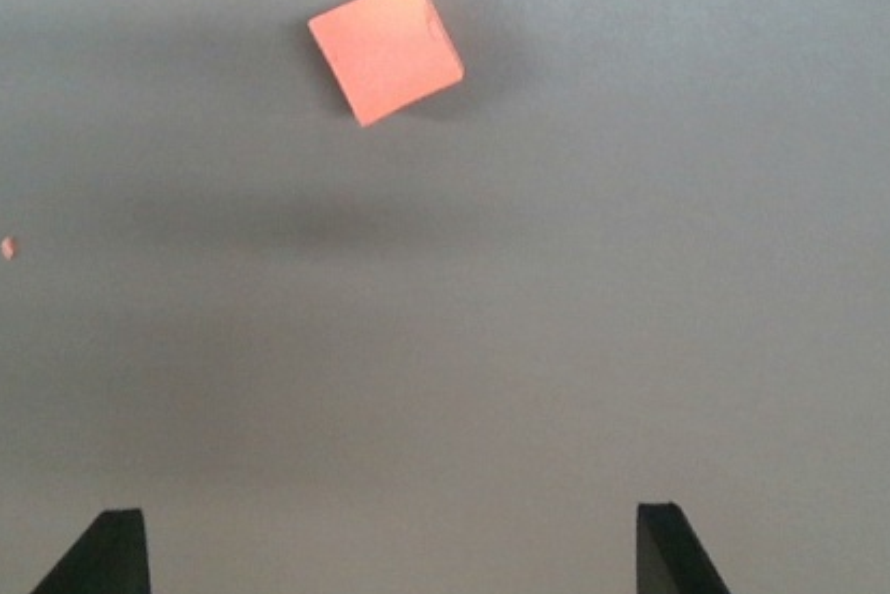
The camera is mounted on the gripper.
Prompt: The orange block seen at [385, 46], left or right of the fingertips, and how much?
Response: 0.019 meters to the left.

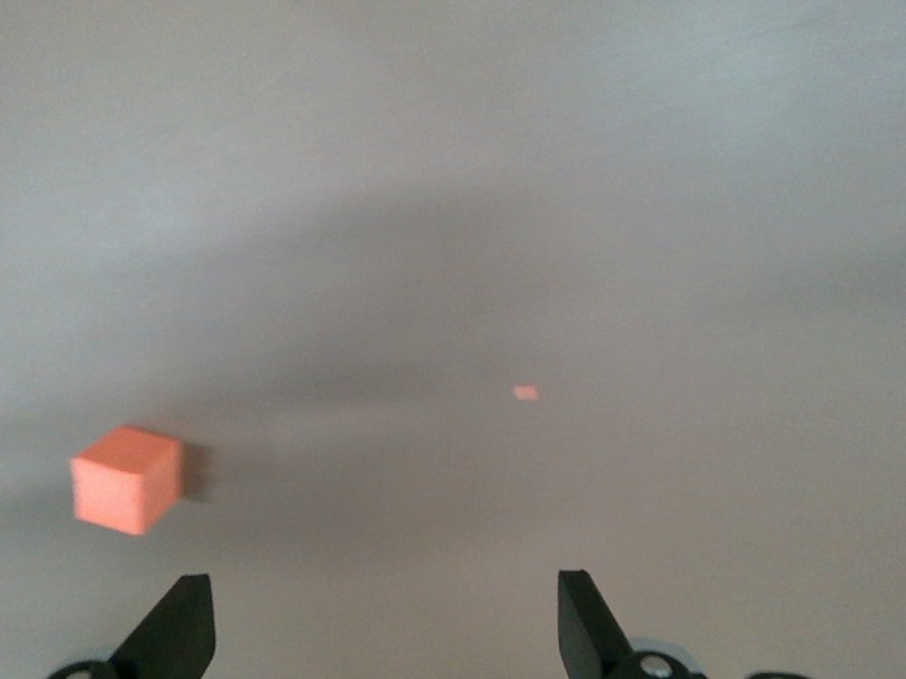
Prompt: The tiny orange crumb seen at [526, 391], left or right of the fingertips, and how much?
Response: 0.092 meters to the right.

